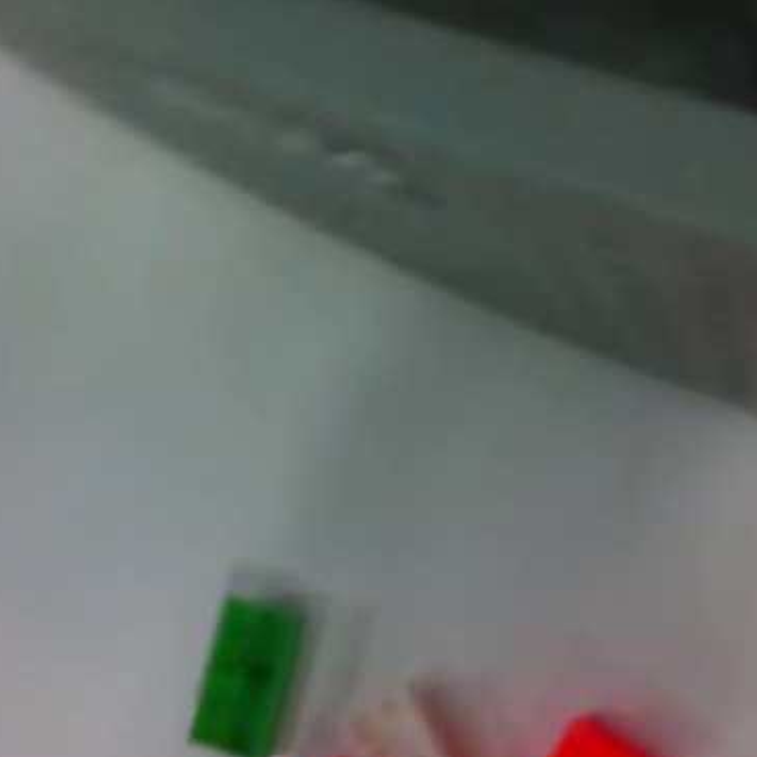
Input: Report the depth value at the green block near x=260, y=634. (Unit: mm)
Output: Its depth is about 264 millimeters.
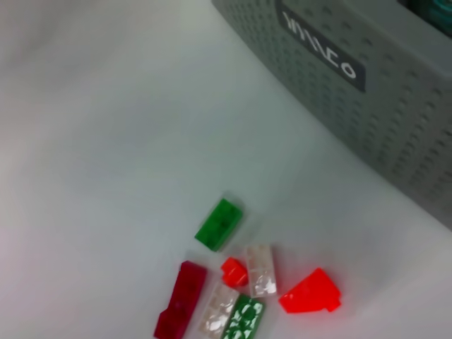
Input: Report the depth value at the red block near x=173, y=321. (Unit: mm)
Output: Its depth is about 268 millimeters.
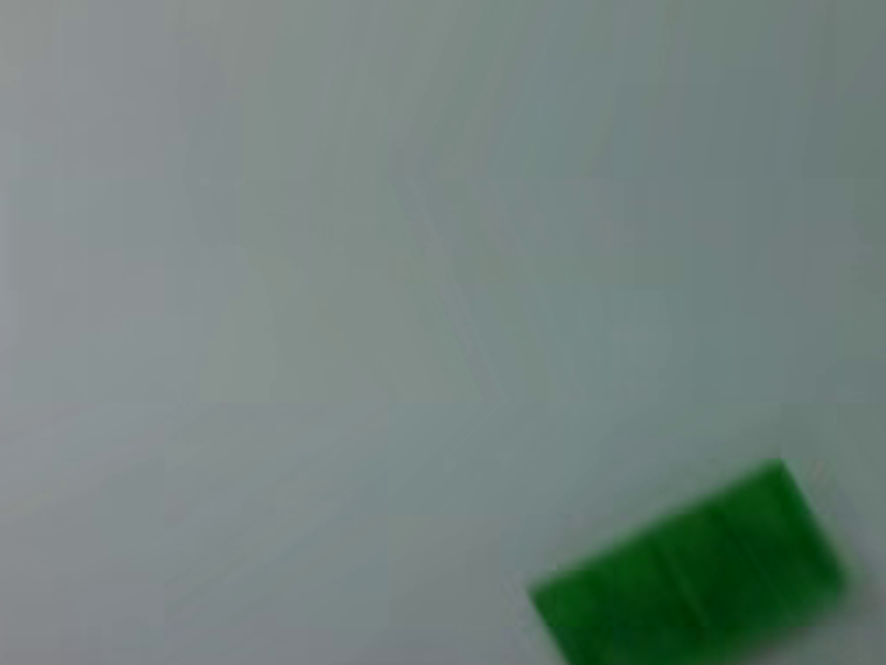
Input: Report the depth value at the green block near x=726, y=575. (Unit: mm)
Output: Its depth is about 237 millimeters.
